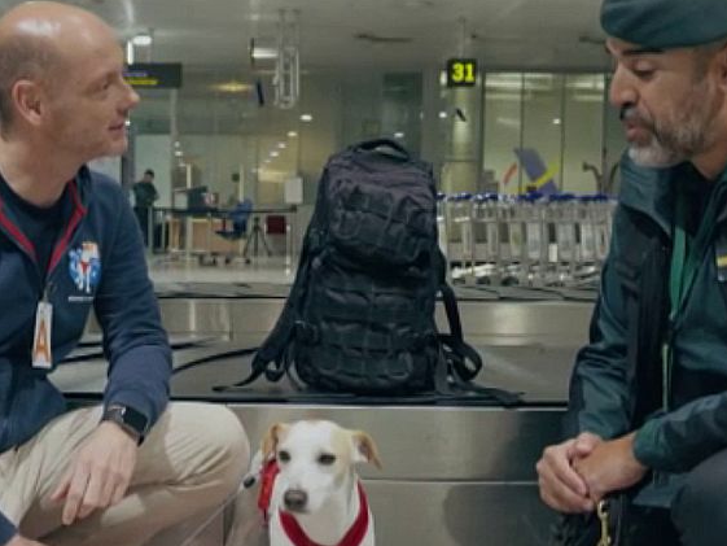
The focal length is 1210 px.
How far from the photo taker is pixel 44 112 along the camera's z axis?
6.90 ft

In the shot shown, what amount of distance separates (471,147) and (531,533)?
23589mm

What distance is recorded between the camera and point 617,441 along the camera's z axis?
84.8 inches

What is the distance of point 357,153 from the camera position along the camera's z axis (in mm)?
3186

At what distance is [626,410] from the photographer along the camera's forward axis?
230 cm

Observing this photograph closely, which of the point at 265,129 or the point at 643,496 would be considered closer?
the point at 643,496

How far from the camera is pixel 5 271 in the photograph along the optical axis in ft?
7.08

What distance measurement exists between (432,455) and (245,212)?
62.6 feet

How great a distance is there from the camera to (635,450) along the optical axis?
2.07m

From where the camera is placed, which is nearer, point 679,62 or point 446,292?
point 679,62

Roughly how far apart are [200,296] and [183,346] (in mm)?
2946

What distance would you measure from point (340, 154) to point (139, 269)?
2.76 feet

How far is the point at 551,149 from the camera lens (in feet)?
87.8

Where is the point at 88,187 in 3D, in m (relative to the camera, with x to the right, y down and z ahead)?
(-0.56, -0.17, 2.41)

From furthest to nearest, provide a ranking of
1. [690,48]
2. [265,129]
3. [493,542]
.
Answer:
[265,129] > [493,542] > [690,48]

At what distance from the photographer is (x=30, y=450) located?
2.25 m

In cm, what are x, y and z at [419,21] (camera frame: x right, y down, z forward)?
(86, -411, 2028)

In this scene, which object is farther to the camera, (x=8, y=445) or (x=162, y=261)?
(x=162, y=261)

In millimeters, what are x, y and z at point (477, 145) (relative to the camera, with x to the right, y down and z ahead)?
(2330, -2667, 26187)

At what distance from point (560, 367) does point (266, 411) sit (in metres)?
1.53

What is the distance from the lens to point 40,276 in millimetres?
2233

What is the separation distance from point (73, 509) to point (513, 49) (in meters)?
21.9

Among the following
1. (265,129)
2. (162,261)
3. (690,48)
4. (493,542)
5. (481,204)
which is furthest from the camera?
(265,129)
